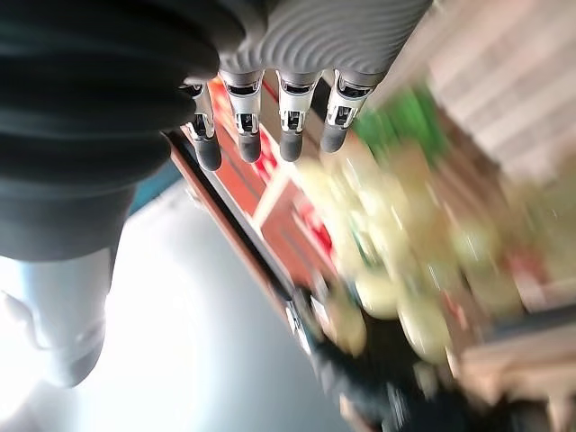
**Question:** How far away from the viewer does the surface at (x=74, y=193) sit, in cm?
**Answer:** 5.2 cm

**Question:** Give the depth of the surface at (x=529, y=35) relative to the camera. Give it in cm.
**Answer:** 41.6 cm

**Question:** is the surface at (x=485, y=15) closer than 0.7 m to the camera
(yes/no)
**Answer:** yes

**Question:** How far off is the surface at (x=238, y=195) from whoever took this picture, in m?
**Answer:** 0.858 m

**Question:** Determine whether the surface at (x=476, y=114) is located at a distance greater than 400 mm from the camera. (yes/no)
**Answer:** yes

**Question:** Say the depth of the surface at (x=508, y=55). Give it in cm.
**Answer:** 44.3 cm

